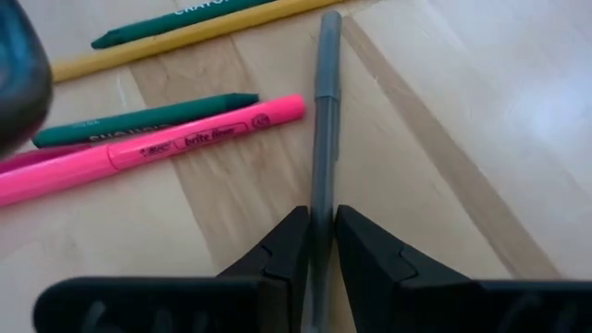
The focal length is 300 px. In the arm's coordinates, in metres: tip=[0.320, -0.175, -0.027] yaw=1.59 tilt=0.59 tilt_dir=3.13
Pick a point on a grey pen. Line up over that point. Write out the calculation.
Grey pen: pixel (324, 129)
Where the gripper would land: (325, 222)
Gap right in the picture ≈ -0.002 m
Gap up in the picture ≈ 0.026 m
Picture right, in the arm's axes = (cos(yaw), sin(yaw)) = (cos(1.59), sin(1.59)) = (-0.019, 1.000)
Picture up, in the arm's axes = (-sin(yaw), cos(yaw)) = (-1.000, -0.019)
Move = gap right × picture right + gap up × picture up = -0.002 × (-0.019, 1.000) + 0.026 × (-1.000, -0.019) = (-0.026, -0.002) m
Goal = tip + move = (0.320, -0.175) + (-0.026, -0.002) = (0.294, -0.177) m
Distance to move = √((-0.026)² + (-0.002)²) = 0.026 m
Already lined up (within 0.02 m)? 0.026 ≥ 0.02, so no
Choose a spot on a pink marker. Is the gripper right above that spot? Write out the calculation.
Pink marker: pixel (166, 148)
Where the gripper would land: (325, 222)
Gap right in the picture ≈ -0.050 m
Gap up in the picture ≈ 0.021 m
Picture right, in the arm's axes = (cos(yaw), sin(yaw)) = (cos(1.59), sin(1.59)) = (-0.019, 1.000)
Picture up, in the arm's axes = (-sin(yaw), cos(yaw)) = (-1.000, -0.019)
Move = gap right × picture right + gap up × picture up = -0.050 × (-0.019, 1.000) + 0.021 × (-1.000, -0.019) = (-0.020, -0.050) m
Goal = tip + move = (0.320, -0.175) + (-0.020, -0.050) = (0.300, -0.225) m
Distance to move = √((-0.020)² + (-0.050)²) = 0.054 m
Lined up (within 0.02 m)? 0.054 ≥ 0.02, so no
